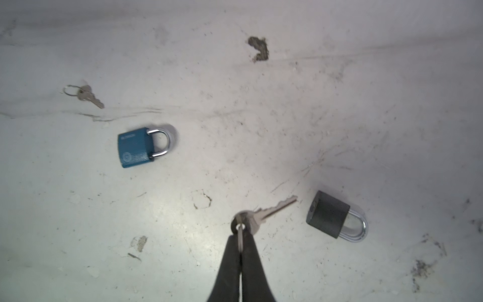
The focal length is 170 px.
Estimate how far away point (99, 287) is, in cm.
19.8
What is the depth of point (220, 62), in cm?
19.4
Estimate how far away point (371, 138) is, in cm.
16.6
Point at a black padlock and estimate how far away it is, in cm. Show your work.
Pixel: (329, 211)
Edges: (330, 235), (346, 204)
Apparent span = √((346 − 330)² + (235 − 204)²) = 35 px
Actual span ≈ 3.1 cm
Distance = focal length × actual span / apparent span = 170 × 3.1 / 35 = 15.1 cm
